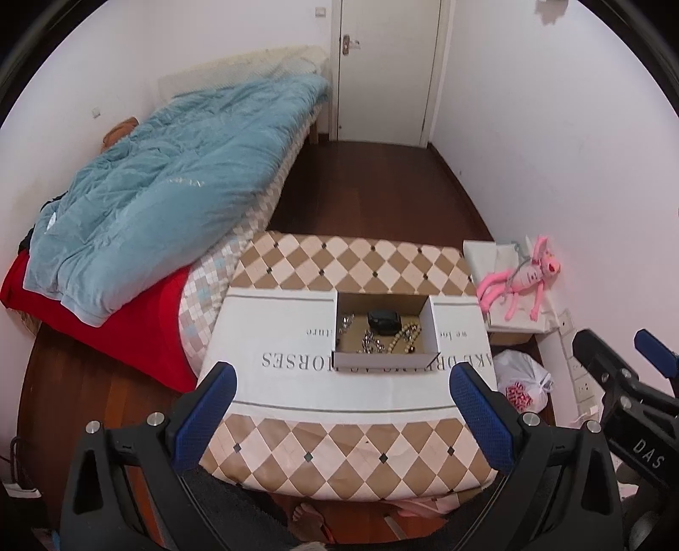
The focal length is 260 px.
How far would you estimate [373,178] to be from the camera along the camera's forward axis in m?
1.70

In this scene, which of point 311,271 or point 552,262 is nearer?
point 311,271

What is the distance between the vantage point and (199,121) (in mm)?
1100

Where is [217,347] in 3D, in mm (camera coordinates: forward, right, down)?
(459, -242, 117)

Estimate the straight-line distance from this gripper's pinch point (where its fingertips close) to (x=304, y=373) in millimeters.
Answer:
337

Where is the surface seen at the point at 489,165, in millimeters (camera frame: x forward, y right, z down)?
(1205, 847, -708)

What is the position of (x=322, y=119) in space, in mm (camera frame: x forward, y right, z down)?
(1976, -170, -1509)

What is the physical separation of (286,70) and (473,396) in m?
2.26

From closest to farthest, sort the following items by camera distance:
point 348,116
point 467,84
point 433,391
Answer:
1. point 433,391
2. point 467,84
3. point 348,116

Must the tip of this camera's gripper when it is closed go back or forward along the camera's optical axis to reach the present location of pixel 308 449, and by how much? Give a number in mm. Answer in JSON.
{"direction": "forward", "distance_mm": 227}

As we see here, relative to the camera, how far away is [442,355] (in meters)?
0.47

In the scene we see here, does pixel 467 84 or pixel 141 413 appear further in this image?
pixel 467 84

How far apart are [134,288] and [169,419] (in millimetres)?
504

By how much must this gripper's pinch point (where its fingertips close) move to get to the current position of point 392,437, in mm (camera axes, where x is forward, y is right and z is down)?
(242, 84, 212)

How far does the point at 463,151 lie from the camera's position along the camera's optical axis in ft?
4.97

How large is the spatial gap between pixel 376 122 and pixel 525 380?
88.80 inches

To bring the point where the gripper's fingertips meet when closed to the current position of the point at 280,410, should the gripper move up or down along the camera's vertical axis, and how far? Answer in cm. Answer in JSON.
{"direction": "down", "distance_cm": 17.1}

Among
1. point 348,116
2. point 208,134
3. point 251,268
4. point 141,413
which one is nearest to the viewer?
point 251,268

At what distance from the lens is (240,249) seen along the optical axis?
2.040ft

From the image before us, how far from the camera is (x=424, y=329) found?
479 millimetres

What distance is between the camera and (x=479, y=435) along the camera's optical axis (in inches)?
3.07

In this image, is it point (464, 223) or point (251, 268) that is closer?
point (251, 268)

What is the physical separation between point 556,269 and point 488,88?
1.15 m

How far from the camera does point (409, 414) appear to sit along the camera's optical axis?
39.7 cm

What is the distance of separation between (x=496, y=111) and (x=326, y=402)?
1.58 meters

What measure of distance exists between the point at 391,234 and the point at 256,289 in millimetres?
961

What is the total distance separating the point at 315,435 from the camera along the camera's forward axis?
0.37 meters
